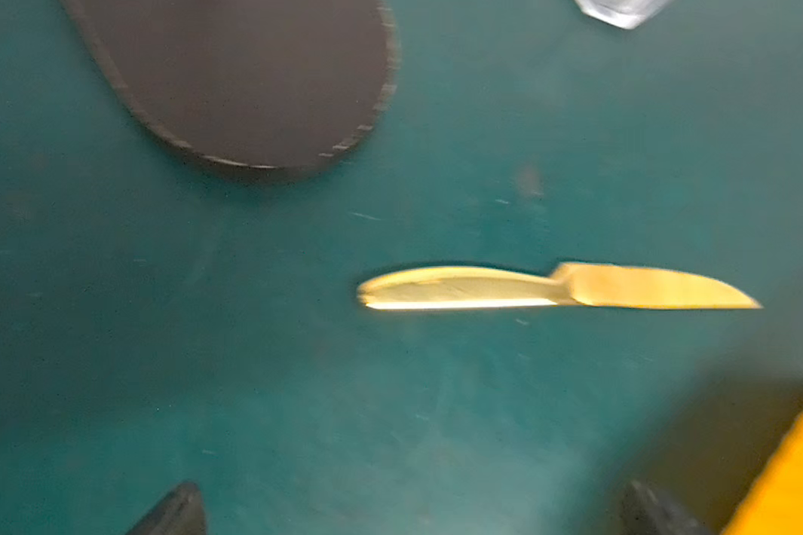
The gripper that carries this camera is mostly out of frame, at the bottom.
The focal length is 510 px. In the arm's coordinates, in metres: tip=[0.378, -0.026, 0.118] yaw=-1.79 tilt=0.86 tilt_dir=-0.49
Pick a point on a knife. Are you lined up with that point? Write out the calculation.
Knife: at (582, 282)
Where the gripper would land if it went straight down: (336, 474)
Offset right in the image ≈ 0.115 m
Offset up in the image ≈ 0.079 m
Image right, in the arm's axes = (cos(yaw), sin(yaw)) = (cos(-1.79), sin(-1.79)) = (-0.217, -0.976)
Image up, in the arm's axes = (-sin(yaw), cos(yaw)) = (0.976, -0.217)
Move = offset right * image right + offset up * image up = 0.115 * (-0.217, -0.976) + 0.079 * (0.976, -0.217) = (0.052, -0.129) m
Goal = tip + move = (0.378, -0.026) + (0.052, -0.129) = (0.430, -0.155) m
Distance to move = sqrt(0.052^2 + (-0.129)^2) = 0.139 m
Lined up (within 0.02 m)? 0.139 >= 0.02, so no
